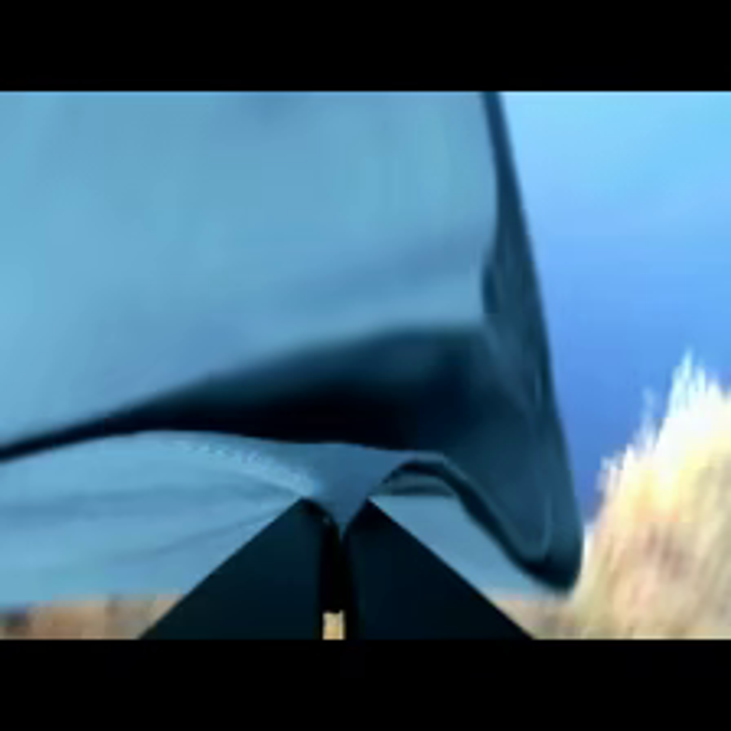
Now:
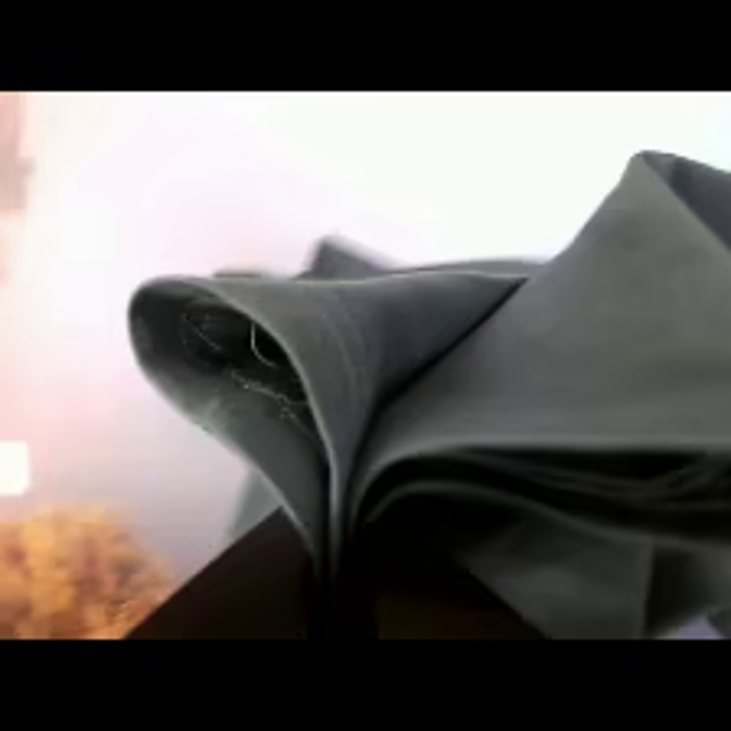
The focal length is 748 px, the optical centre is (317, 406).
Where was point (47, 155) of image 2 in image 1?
out of view
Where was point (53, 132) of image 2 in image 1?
out of view
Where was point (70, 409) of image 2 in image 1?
out of view
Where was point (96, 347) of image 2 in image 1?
out of view
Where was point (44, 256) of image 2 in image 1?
out of view
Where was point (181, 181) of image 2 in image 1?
out of view
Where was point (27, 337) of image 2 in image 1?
out of view
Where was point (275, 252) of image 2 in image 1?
out of view
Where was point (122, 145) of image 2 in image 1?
out of view
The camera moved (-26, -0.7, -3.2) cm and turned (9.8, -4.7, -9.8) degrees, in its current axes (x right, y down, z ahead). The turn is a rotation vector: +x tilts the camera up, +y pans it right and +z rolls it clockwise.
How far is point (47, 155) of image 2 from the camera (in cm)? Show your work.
Same point in image 1: out of view, so can't triangulate
Estimated depth: about 56.9 cm
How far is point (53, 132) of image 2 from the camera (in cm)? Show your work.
Same point in image 1: out of view, so can't triangulate
Estimated depth: about 56.6 cm
